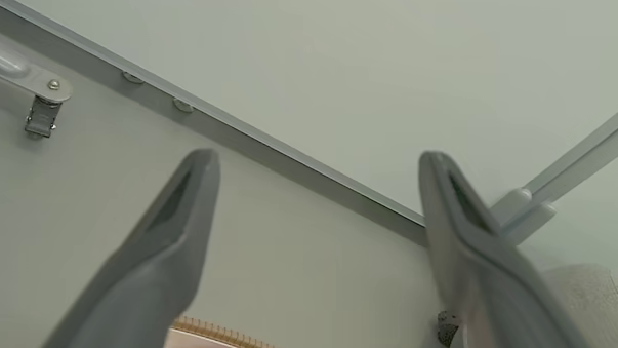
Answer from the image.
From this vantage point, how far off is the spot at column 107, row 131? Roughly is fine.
29 in

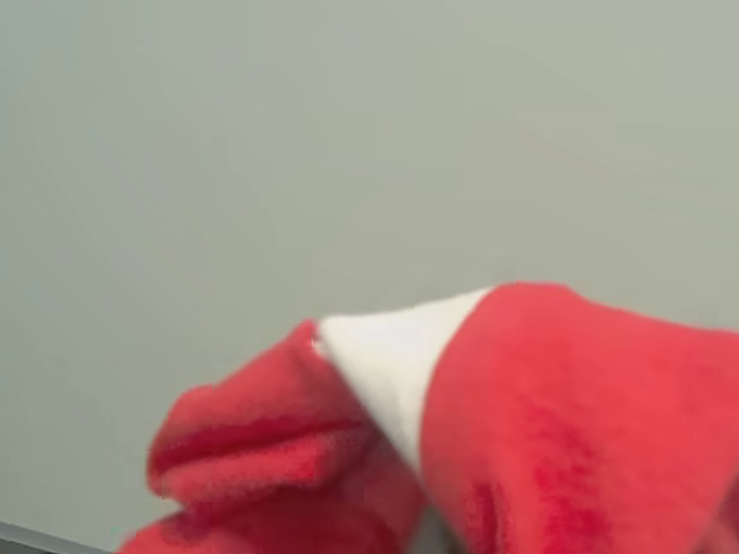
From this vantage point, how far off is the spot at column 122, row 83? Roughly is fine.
26 in

